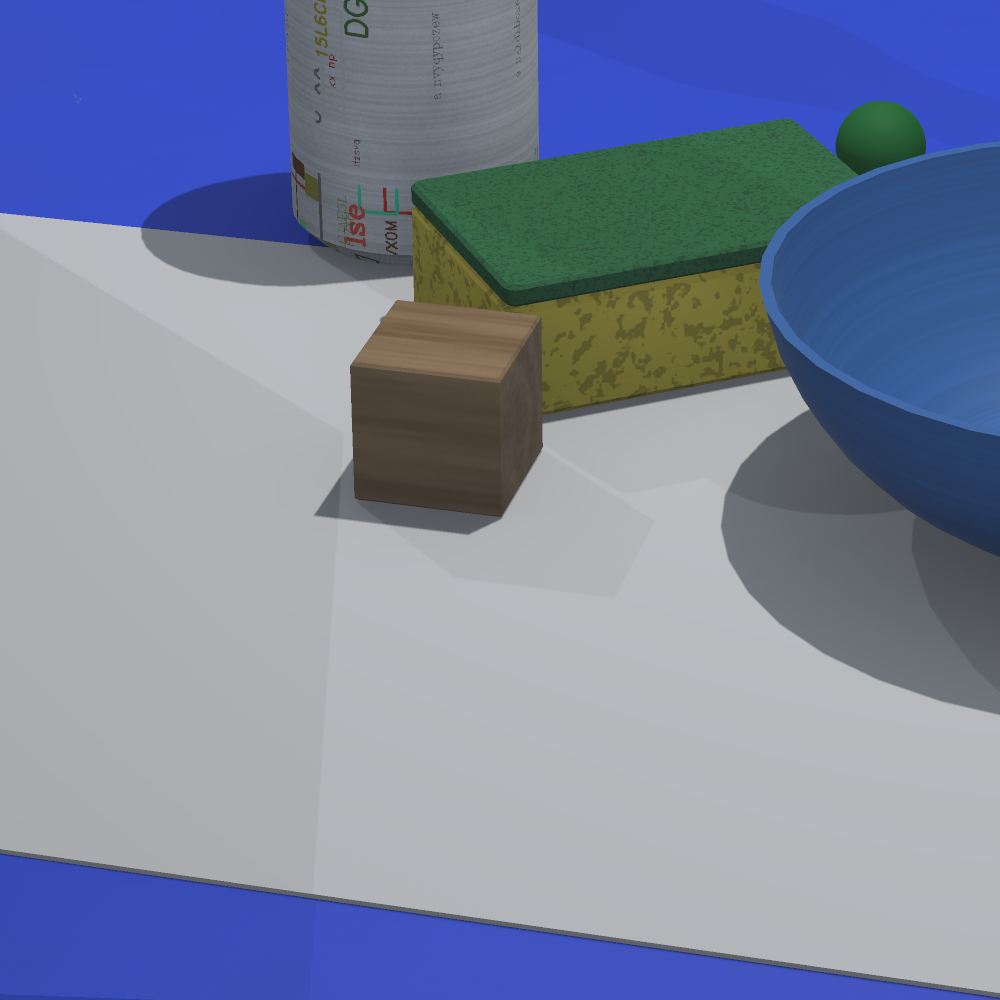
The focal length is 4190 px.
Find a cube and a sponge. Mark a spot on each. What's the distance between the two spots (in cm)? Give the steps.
Cube: at (447, 407), depth ≈ 103.0 cm
Sponge: at (626, 254), depth ≈ 108.4 cm
Offset across the image ≈ 6.1 cm
Depth offset = 108.4 - 103.0 = 5.4 cm
Straight-line distance = √(offset across the image² + depth offset²) = √(6.1² + 5.4²) = 8.1 cm
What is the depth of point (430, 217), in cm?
111.5
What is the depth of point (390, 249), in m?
1.164
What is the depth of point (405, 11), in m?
1.130
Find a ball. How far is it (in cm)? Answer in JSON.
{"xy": [879, 136], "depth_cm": 119.9}
